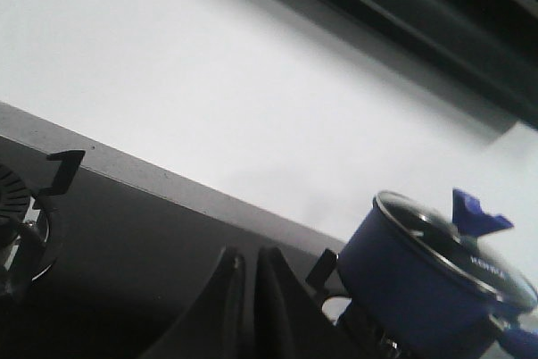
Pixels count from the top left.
Question: Tell the distance of the fingers tips to the pot at (422, 270). Use meters.
Answer: 0.284

Question: Tell the distance of the fingers tips to the blue knob at (473, 222). Use meters.
Answer: 0.343

